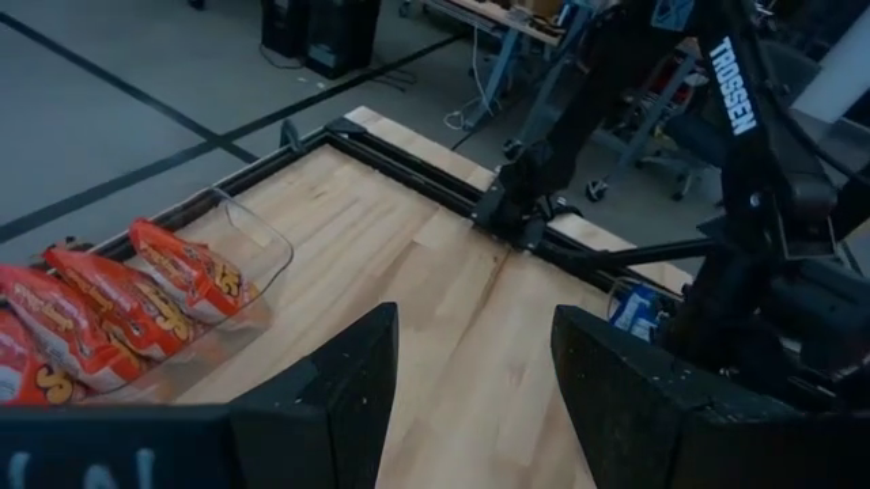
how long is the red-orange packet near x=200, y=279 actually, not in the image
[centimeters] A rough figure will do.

14 cm.

